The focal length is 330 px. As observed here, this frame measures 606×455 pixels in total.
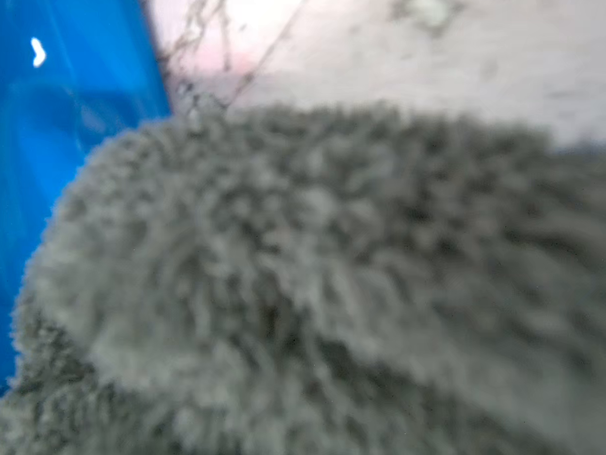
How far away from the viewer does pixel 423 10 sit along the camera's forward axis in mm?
66

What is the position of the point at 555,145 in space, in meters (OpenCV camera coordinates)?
(0.045, -0.013, 0.056)

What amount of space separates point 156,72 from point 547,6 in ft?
0.31

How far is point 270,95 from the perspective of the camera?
88 millimetres

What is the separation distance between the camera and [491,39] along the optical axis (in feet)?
0.20

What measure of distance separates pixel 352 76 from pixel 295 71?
0.01 meters

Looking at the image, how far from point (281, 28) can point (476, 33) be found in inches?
1.72

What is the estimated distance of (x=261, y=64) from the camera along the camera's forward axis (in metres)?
0.09

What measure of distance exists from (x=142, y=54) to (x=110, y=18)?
0.041 ft

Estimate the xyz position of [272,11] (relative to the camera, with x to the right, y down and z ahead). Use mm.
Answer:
(-7, -47, 83)

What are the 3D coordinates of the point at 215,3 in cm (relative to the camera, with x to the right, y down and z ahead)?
(-2.2, -5.3, 9.1)

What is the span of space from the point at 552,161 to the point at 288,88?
59 mm

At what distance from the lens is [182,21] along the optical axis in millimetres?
97

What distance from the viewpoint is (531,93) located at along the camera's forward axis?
59mm

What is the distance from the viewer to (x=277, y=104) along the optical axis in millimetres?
85

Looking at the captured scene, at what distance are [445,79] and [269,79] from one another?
0.04 metres

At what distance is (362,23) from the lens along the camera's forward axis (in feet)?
0.24

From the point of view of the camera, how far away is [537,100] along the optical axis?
59 mm
